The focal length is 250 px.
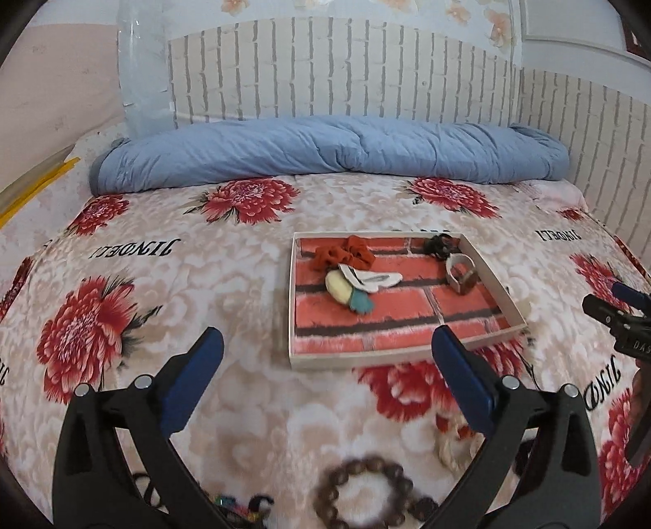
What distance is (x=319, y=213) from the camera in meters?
0.554

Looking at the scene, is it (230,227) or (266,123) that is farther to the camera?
(266,123)

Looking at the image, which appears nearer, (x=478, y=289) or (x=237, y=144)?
(x=478, y=289)

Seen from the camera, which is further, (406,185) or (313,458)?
(406,185)

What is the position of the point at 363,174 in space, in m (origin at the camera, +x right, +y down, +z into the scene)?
(0.118, -0.277, 0.749)

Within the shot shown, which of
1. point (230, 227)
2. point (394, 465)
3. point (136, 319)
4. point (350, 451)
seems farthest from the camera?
point (230, 227)

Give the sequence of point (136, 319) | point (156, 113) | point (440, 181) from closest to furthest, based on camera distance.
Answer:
1. point (136, 319)
2. point (440, 181)
3. point (156, 113)

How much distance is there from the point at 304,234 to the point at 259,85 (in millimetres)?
881

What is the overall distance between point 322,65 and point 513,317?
1120mm

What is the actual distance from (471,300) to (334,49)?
1089 mm

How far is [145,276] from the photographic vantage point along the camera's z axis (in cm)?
37.7

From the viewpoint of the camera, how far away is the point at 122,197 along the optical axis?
2.220 feet

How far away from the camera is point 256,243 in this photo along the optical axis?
0.459 m

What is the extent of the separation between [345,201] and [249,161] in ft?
1.055

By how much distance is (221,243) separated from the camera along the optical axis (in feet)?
1.509

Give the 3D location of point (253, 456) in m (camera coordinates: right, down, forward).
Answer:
(-0.071, 0.191, 0.190)

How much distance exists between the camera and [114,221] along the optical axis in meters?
0.559

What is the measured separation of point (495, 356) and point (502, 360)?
0.014 meters

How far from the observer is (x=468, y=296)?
14.35 inches

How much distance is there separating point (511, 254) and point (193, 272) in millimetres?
629

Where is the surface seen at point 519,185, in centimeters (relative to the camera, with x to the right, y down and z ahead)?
(77.7, -31.1, 75.9)

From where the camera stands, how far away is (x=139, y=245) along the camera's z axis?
1.478ft

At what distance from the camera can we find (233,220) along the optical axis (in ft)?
1.719
